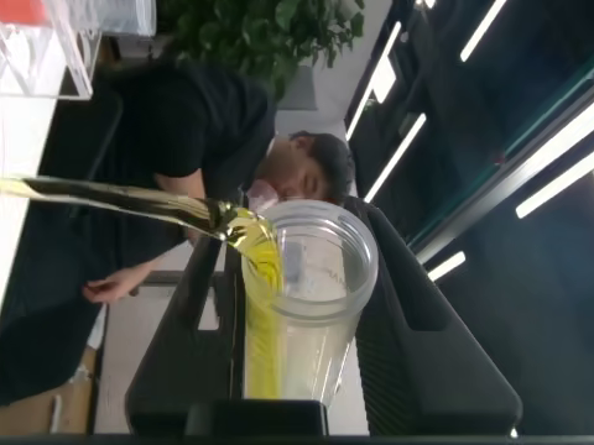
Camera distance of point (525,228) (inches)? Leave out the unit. 139.8
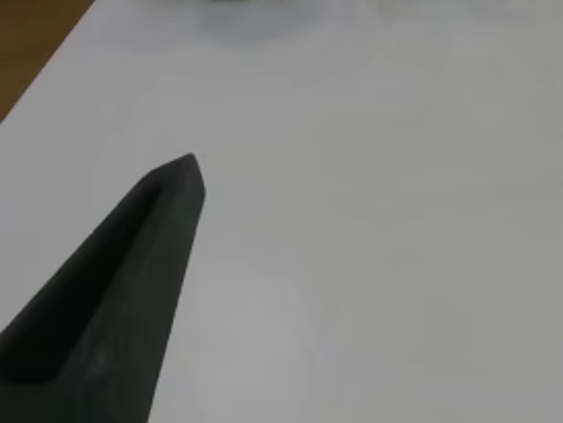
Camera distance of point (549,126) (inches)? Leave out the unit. 13.7
